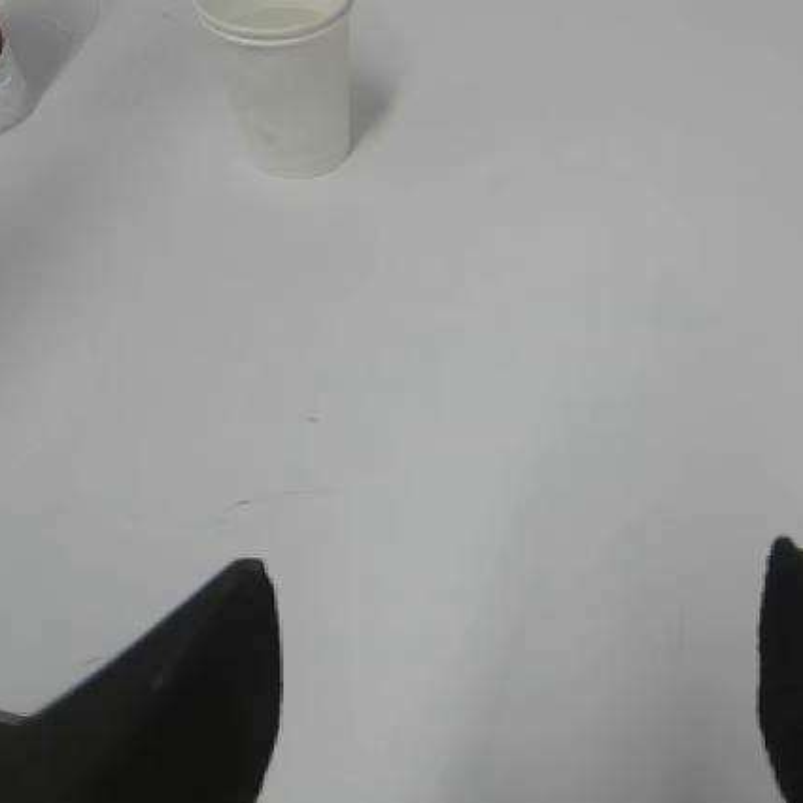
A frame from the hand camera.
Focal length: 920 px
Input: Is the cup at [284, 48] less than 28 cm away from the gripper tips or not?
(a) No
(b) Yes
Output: a
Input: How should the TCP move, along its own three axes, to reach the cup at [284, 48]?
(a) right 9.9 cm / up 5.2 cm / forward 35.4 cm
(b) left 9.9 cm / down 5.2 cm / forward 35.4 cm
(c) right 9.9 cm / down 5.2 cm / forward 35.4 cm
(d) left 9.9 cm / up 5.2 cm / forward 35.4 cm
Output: d
